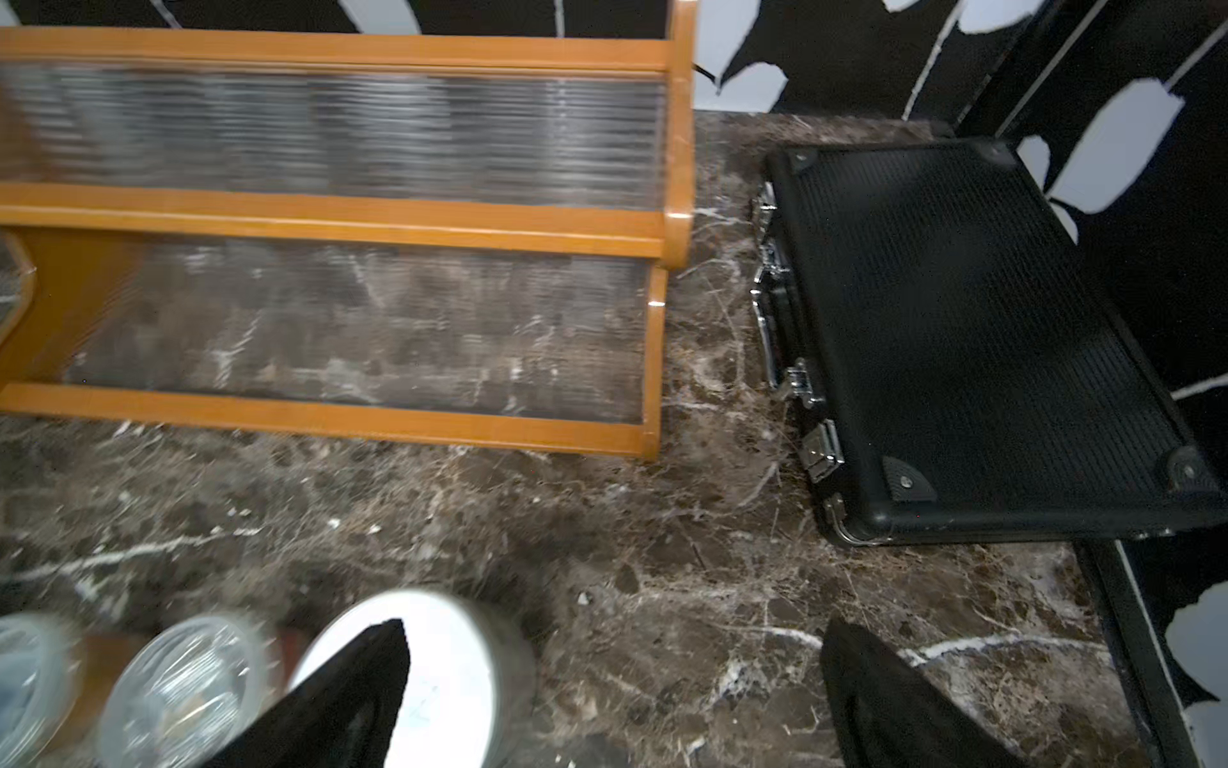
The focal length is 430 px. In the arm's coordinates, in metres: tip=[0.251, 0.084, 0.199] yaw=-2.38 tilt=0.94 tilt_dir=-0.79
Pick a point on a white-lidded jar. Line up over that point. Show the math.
White-lidded jar: pixel (467, 705)
Spot straight below the gripper: (616, 637)
Gap right in the image ≈ -0.057 m
Gap up in the image ≈ -0.023 m
Image right, in the arm's axes = (cos(yaw), sin(yaw)) = (cos(-2.38), sin(-2.38)) = (-0.724, -0.690)
Image up, in the arm's axes = (-sin(yaw), cos(yaw)) = (0.690, -0.724)
Move = gap right × image right + gap up × image up = -0.057 × (-0.724, -0.690) + (-0.023) × (0.690, -0.724) = (0.025, 0.056) m
Goal = tip + move = (0.251, 0.084) + (0.025, 0.056) = (0.276, 0.140) m
Distance to move = √(0.025² + 0.056²) = 0.061 m
Lined up before the move (within 0.02 m)? 0.061 ≥ 0.02, so no
